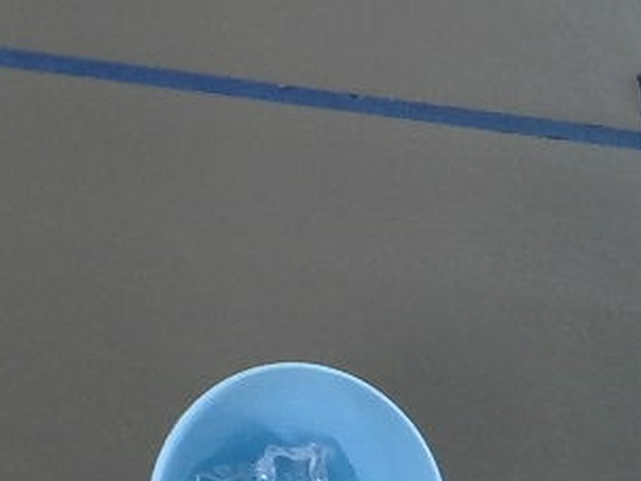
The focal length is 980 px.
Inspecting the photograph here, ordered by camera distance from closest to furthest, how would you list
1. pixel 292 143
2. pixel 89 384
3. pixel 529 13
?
pixel 89 384, pixel 292 143, pixel 529 13

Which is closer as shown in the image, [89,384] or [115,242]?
[89,384]

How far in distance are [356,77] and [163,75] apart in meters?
0.083

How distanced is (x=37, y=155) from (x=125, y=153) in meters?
0.035

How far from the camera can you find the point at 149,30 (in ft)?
1.355

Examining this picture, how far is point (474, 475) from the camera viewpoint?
1.174ft

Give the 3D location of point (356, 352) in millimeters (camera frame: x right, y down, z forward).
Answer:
(13, 41, 368)

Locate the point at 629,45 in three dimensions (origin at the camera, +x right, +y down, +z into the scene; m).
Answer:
(0.143, -0.091, 0.463)

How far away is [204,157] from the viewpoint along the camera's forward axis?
15.40 inches

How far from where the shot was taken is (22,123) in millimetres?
381

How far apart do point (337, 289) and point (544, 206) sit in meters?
0.099

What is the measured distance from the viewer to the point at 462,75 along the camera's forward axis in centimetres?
43.6

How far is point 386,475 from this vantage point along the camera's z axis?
28.5cm

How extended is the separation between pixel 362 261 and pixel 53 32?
0.161 meters

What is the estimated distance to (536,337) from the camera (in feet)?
1.266

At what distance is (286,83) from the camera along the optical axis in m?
0.415

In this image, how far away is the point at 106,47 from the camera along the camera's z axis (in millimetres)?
405

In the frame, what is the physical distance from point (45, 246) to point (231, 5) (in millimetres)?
140

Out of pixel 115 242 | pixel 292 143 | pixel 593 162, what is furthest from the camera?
pixel 593 162

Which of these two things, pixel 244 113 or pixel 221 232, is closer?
pixel 221 232

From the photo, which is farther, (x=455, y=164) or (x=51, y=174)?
(x=455, y=164)

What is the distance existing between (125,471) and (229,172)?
122 millimetres

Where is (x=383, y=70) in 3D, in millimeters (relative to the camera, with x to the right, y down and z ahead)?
(28, -74, 428)
